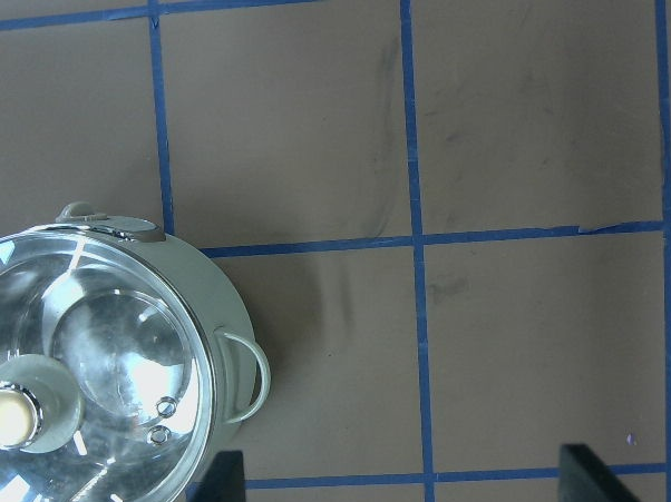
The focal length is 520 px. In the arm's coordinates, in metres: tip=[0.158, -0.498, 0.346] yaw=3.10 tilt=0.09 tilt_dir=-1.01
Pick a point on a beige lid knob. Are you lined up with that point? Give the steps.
Beige lid knob: at (18, 414)
Spot straight below the gripper: (391, 320)
Gap right in the picture ≈ -0.235 m
Gap up in the picture ≈ -0.033 m
Picture right, in the arm's axes = (cos(yaw), sin(yaw)) = (cos(3.10), sin(3.10)) = (-0.999, 0.042)
Picture up, in the arm's axes = (-sin(yaw), cos(yaw)) = (-0.042, -0.999)
Move = gap right × picture right + gap up × picture up = -0.235 × (-0.999, 0.042) + (-0.033) × (-0.042, -0.999) = (0.236, 0.023) m
Goal = tip + move = (0.158, -0.498) + (0.236, 0.023) = (0.394, -0.475) m
Distance to move = √(0.236² + 0.023²) = 0.237 m
Lined up (within 0.02 m)? 0.237 ≥ 0.02, so no
